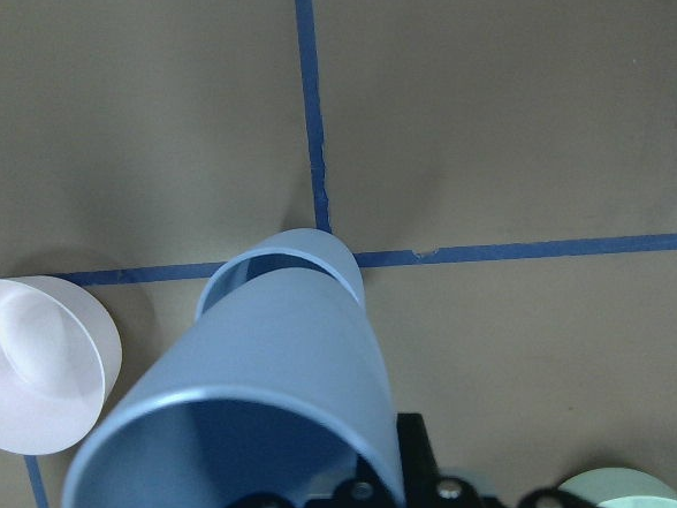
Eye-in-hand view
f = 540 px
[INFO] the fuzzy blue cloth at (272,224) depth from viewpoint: can't see any fuzzy blue cloth
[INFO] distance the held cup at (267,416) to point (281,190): 175 millimeters
